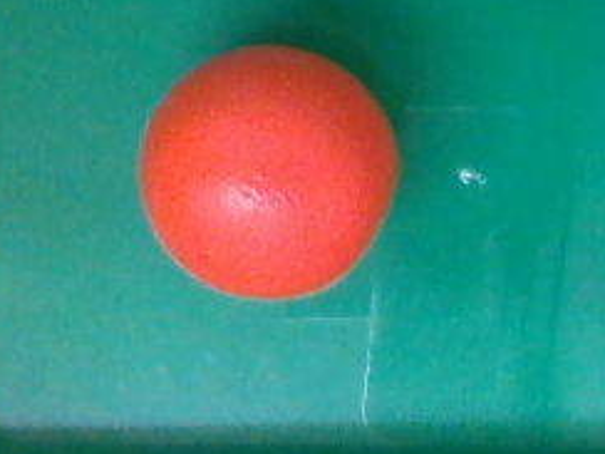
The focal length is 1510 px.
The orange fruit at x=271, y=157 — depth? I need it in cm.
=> 40.8 centimetres.
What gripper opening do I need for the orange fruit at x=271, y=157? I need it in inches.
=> 2.8 inches.
